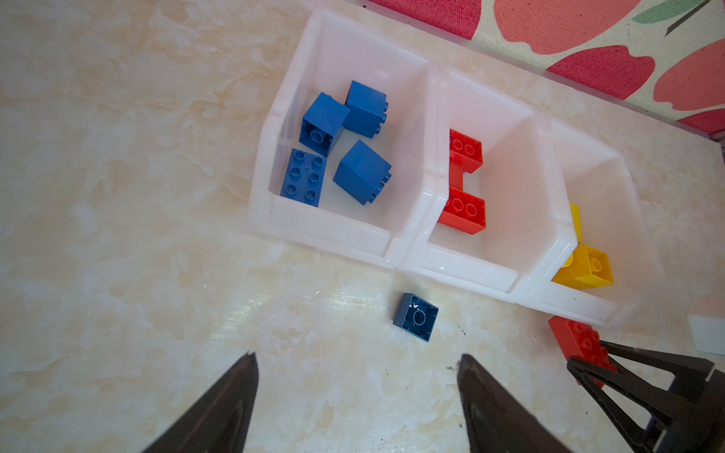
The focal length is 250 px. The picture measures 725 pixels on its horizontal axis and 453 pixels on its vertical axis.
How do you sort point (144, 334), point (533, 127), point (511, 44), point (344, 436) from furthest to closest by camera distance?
point (511, 44)
point (533, 127)
point (344, 436)
point (144, 334)

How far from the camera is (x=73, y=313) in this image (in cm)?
18.9

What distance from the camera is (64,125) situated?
0.210 meters

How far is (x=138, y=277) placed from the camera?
20.5cm

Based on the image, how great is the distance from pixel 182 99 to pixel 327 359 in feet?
0.870

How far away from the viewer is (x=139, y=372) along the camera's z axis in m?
0.194

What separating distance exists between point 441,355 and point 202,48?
38.0 centimetres

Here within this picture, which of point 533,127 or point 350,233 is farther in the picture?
point 533,127

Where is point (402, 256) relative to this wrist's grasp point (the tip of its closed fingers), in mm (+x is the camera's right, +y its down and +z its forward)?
(39, -22, 127)

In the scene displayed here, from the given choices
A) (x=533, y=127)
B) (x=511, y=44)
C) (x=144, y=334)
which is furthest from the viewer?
(x=511, y=44)

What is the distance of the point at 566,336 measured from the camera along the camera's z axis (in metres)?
0.260

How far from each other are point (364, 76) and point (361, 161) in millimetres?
85

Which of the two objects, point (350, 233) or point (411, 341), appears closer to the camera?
point (350, 233)

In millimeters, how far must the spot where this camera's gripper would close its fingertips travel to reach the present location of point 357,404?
171

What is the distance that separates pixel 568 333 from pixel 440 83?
266mm

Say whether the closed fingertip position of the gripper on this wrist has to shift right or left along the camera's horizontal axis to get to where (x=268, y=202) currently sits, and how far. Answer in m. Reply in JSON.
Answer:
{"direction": "left", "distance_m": 0.069}

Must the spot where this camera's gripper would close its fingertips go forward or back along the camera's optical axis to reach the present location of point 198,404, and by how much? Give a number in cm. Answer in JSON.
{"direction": "back", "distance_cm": 2.6}

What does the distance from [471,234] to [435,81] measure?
160 millimetres

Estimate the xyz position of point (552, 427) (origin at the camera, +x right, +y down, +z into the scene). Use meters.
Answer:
(0.214, 0.212, 0.279)

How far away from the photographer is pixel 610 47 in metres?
0.378

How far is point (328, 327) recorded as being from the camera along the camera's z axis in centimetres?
23.6

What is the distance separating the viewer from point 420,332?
240 mm

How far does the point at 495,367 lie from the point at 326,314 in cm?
19.5

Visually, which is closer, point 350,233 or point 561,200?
point 350,233

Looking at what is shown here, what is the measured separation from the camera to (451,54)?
0.344m

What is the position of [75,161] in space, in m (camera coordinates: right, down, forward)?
(-0.233, -0.047, 0.208)

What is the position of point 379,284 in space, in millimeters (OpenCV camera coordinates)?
(22, 58, 257)
